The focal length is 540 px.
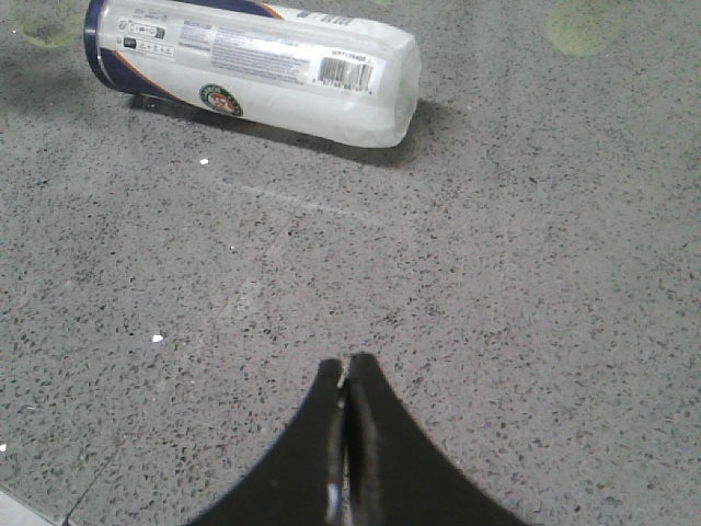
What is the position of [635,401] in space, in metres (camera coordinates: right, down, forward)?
(0.129, 0.068, 0.244)

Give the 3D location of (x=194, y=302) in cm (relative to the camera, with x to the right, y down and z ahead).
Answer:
(-8.2, 2.8, 29.0)

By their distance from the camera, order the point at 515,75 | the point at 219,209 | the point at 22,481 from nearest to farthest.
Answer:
1. the point at 22,481
2. the point at 219,209
3. the point at 515,75

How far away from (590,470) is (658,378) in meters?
0.058

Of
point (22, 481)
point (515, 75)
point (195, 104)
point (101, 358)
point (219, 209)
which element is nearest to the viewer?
point (22, 481)

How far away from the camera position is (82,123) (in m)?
0.396

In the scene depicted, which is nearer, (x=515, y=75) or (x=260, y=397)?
(x=260, y=397)

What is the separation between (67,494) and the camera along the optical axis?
23.1 cm

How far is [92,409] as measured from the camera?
0.837 ft

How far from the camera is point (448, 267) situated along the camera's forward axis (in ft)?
0.971

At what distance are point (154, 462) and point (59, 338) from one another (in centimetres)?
9.1

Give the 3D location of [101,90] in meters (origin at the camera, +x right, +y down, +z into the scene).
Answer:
(-0.190, -0.124, 0.421)

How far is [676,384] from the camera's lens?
24.8cm

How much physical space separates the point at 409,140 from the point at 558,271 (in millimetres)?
134

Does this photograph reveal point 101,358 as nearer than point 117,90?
Yes

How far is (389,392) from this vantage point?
95mm

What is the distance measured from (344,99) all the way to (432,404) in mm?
179

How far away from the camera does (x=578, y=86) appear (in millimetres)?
394

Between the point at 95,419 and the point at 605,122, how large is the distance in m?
0.353

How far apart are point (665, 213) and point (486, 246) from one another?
106 mm

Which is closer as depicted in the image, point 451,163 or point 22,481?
point 22,481

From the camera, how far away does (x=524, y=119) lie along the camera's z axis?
37.3 centimetres

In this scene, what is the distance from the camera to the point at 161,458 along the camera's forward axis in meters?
0.239
